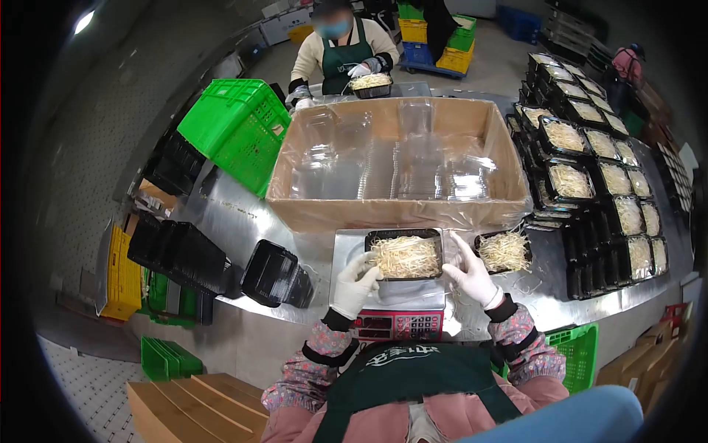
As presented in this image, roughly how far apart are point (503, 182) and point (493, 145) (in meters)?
0.15

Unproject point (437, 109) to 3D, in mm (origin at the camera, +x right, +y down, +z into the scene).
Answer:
(270, -394, 716)

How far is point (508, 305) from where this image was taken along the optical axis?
0.35 metres

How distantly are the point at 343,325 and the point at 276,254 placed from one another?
0.39 metres

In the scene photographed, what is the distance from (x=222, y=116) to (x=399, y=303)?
0.81m

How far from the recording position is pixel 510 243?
537 millimetres

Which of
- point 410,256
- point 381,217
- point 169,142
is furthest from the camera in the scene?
point 169,142

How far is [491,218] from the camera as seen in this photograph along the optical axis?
0.54m

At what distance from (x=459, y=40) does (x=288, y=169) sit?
2.19 m

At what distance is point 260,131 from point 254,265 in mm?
468

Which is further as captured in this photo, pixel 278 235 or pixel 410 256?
pixel 278 235

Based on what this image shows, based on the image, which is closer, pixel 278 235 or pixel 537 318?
pixel 537 318

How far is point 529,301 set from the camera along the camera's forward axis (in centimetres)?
54.0

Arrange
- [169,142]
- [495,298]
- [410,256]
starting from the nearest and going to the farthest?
[495,298]
[410,256]
[169,142]

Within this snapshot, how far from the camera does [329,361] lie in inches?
13.89

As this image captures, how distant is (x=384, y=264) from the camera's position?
505 mm

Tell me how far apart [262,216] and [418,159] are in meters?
0.64

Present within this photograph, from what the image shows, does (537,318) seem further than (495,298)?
Yes

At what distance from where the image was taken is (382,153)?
0.91 metres

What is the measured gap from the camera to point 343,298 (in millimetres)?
387

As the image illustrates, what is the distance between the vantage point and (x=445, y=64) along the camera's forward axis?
2.09 meters

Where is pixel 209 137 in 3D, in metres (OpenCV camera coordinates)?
(-0.503, -0.266, 0.586)

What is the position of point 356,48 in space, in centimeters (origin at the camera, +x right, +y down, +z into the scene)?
(-2.9, -83.0, 87.4)
